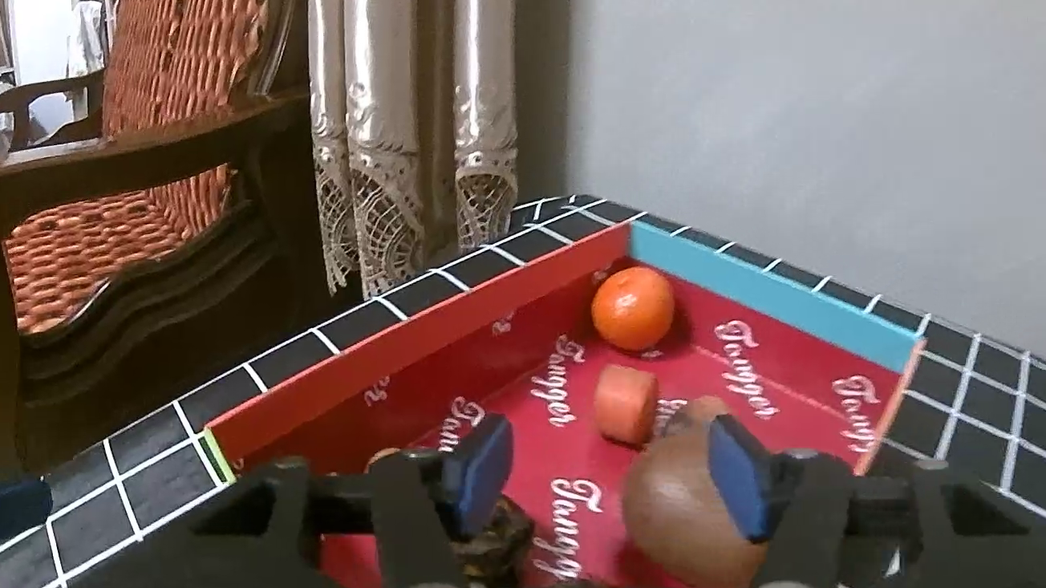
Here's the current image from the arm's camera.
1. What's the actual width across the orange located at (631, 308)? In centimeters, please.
roughly 4.4cm
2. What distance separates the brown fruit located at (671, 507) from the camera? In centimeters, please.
roughly 18.1cm
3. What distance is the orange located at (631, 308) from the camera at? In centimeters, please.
roughly 29.5cm
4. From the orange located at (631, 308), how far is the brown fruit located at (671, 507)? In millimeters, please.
roughly 129mm
